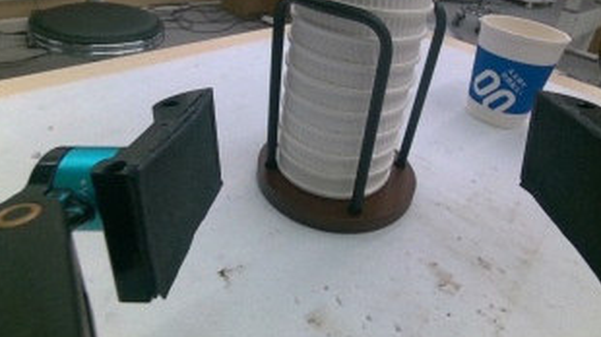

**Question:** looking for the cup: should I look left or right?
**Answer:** right

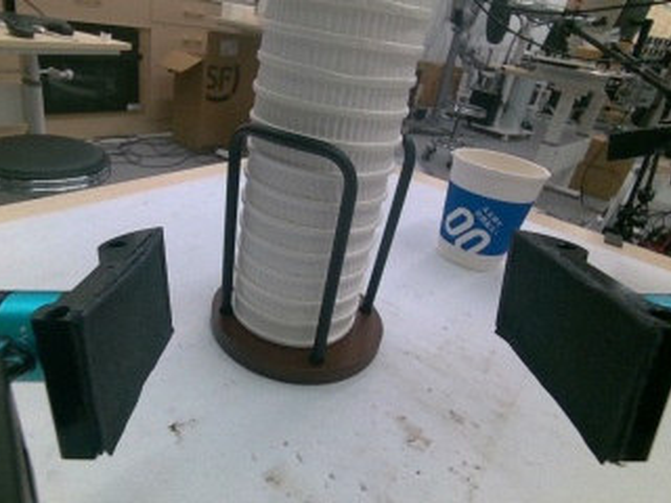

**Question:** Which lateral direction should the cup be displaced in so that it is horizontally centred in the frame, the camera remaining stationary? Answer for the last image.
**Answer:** left

